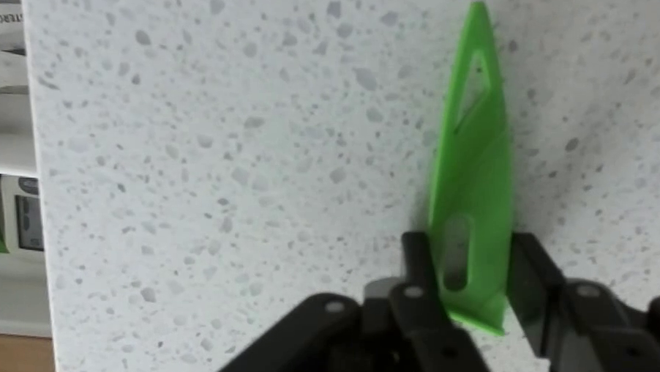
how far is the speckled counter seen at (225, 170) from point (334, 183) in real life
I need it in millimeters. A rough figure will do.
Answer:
around 32mm
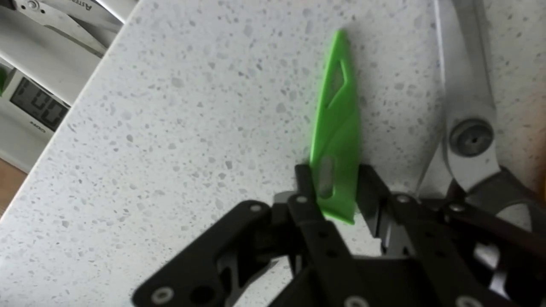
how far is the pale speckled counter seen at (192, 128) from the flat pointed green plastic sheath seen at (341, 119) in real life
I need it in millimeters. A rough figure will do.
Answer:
around 75mm
